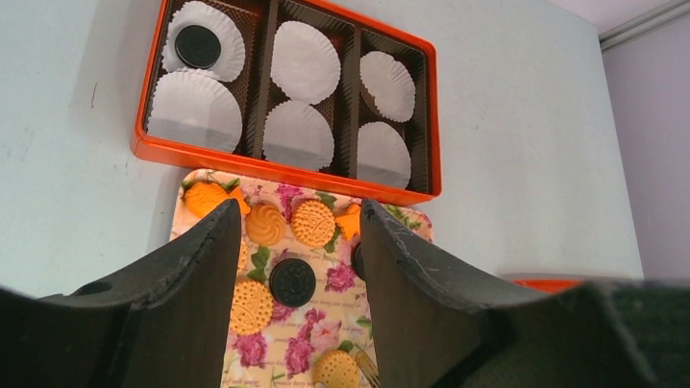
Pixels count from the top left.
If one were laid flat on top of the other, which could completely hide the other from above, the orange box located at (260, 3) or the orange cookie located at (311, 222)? the orange box
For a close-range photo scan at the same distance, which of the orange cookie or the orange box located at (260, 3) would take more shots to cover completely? the orange box
